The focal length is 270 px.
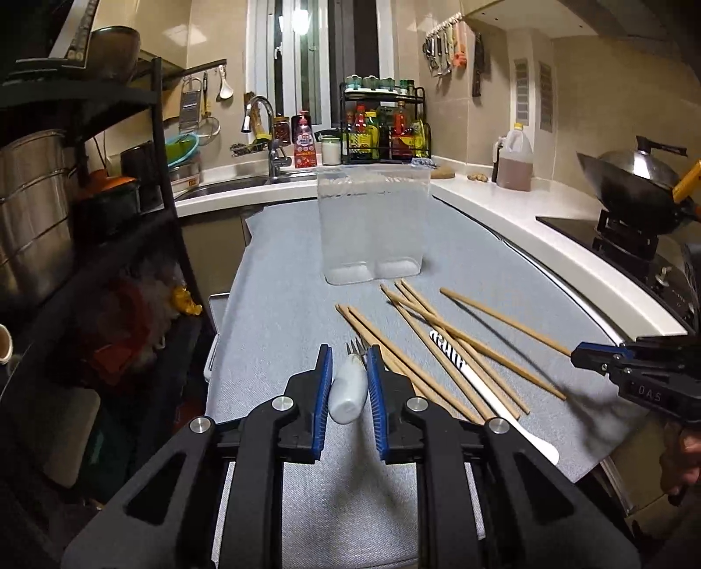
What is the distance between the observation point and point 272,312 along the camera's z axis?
321 mm

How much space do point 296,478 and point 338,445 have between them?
1.63 inches

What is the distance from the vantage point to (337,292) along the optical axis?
35.5cm

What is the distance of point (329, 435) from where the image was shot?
18.4 centimetres

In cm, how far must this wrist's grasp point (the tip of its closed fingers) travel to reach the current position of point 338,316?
18.4

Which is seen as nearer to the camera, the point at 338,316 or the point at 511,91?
the point at 338,316

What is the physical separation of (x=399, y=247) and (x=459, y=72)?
3.111 ft

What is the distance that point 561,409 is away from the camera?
17.3cm

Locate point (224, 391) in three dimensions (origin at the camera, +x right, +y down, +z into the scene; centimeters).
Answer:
(-11.8, 9.9, 21.6)

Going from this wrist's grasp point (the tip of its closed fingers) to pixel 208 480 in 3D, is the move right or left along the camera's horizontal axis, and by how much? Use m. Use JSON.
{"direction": "left", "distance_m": 0.036}

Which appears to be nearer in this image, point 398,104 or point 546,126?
point 546,126

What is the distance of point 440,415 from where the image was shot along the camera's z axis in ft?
0.229

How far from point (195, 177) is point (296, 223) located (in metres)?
0.838

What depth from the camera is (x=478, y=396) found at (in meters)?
0.203

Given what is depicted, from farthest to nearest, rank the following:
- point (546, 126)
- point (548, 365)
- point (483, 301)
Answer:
point (546, 126), point (483, 301), point (548, 365)

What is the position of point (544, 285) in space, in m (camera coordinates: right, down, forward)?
(0.308, 0.001, 0.349)

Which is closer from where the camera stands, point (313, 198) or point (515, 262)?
point (515, 262)

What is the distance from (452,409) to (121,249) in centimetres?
70.7

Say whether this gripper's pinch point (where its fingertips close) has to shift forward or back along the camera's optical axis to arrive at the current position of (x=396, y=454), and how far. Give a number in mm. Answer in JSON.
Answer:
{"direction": "back", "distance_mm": 70}

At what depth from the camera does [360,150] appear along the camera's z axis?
3.603 feet

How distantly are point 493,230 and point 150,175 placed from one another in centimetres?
102.7

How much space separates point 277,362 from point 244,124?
94.4cm

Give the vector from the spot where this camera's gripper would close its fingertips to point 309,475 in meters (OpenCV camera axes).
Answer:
(-0.029, 0.100, 0.023)

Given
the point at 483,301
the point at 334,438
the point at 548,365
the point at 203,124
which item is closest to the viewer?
the point at 334,438

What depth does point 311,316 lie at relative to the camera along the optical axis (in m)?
0.315

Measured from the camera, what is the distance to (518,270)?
389 millimetres

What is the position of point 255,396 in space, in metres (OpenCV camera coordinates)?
(-0.085, 0.100, 0.213)
